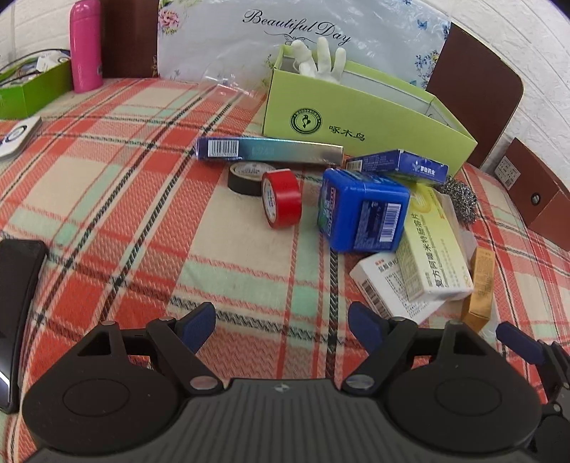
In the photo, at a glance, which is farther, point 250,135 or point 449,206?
point 250,135

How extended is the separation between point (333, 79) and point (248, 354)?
1.295 feet

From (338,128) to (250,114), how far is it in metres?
0.124

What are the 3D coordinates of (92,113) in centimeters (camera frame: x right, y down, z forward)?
(-27.3, -18.5, 27.7)

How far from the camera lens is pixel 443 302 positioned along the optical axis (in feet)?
0.618

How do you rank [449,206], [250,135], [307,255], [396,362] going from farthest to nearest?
[250,135] > [449,206] > [307,255] > [396,362]

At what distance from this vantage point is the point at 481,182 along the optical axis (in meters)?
0.377

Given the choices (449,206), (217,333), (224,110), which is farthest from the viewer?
(224,110)

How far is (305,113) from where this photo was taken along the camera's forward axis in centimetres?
26.8

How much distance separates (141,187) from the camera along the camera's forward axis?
0.217 meters

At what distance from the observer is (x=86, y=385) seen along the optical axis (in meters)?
0.048

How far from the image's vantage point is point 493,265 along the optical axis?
0.648 ft

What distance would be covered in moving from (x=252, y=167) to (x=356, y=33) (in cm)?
30.5

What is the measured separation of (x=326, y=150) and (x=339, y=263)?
4.56 inches

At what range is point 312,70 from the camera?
33.0 centimetres

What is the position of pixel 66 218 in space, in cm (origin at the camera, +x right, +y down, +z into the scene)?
(-19.0, -2.0, 17.7)

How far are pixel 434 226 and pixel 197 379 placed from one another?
0.721ft

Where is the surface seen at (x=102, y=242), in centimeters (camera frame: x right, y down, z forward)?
(-14.1, 0.1, 17.4)

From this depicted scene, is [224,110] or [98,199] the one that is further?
[224,110]

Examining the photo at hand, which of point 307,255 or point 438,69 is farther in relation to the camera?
point 438,69

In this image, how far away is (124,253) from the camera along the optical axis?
175mm

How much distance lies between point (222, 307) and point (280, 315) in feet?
0.128

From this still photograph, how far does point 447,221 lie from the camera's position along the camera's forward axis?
8.51 inches
